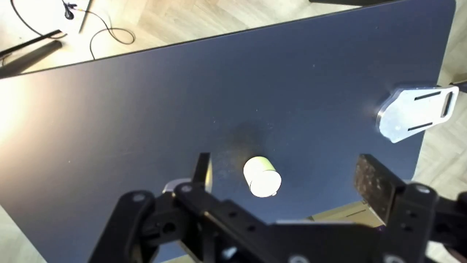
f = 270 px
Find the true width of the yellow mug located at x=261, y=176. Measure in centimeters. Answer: 8.5cm.
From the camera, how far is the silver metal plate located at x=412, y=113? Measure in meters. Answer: 0.873m.
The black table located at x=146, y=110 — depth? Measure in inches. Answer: 25.9in.
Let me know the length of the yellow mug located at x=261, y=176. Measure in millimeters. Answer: 122mm.
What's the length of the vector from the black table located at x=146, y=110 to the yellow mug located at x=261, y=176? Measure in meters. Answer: 0.348m.
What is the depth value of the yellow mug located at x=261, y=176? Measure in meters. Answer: 0.732m.
